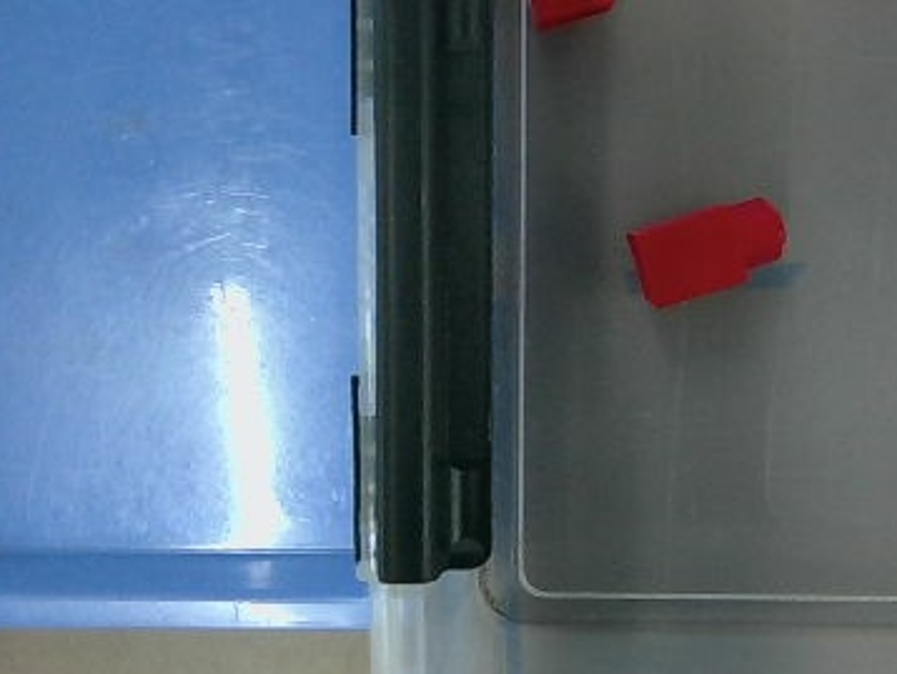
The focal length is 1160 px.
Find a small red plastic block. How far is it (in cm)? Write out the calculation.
Position in the image: (697, 254)
Endpoints: (636, 271), (786, 228)
Size in pixels = sqrt((786 - 636)^2 + (271 - 228)^2) = 156 px
Physical size ≈ 6.1 cm
Distance from the camera = focal length * physical size / size in pixels = 1160 * 6.1 / 156 = 45.4 cm
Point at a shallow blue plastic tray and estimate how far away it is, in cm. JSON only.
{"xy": [68, 41], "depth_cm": 48.1}
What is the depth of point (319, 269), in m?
0.486
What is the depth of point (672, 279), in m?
0.445
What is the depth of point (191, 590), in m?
0.485
